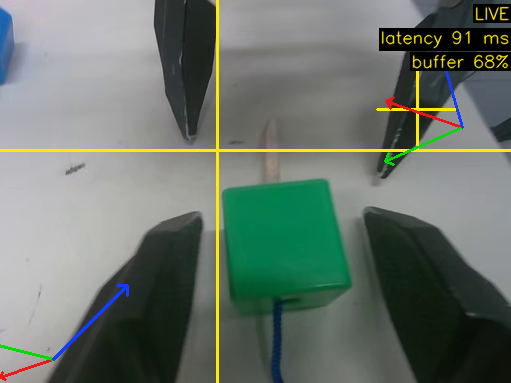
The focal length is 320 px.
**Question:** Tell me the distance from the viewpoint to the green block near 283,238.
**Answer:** 8.0 centimeters.

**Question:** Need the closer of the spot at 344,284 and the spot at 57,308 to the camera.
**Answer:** The spot at 344,284.

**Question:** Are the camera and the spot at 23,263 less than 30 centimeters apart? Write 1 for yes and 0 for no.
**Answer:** 1

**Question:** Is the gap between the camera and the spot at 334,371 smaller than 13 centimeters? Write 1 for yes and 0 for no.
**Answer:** 1

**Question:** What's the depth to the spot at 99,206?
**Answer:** 11.2 centimeters.

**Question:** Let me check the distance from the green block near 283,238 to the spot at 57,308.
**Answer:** 7.5 centimeters.

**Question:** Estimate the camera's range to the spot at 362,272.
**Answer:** 9.8 centimeters.

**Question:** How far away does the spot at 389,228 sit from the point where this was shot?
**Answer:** 7.8 centimeters.

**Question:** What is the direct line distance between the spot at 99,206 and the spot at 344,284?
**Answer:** 8.7 centimeters.

